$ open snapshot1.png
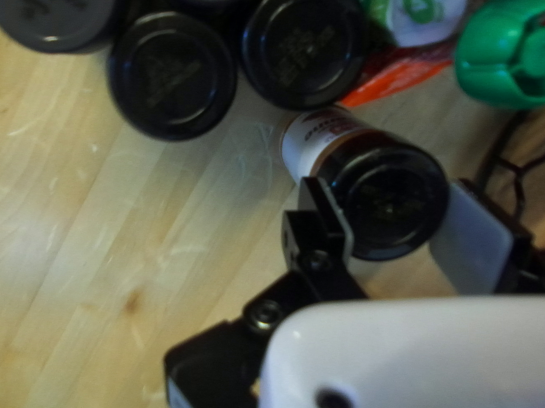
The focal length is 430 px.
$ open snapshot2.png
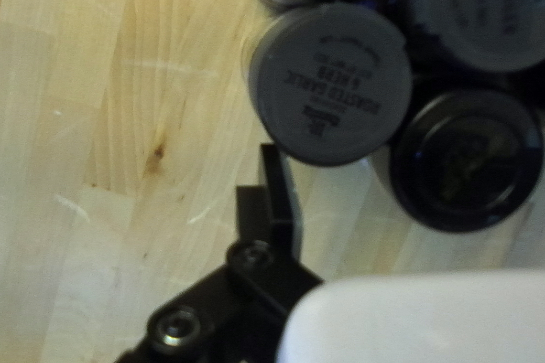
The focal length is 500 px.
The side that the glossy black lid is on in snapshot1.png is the left.
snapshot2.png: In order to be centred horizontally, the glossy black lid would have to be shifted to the left.
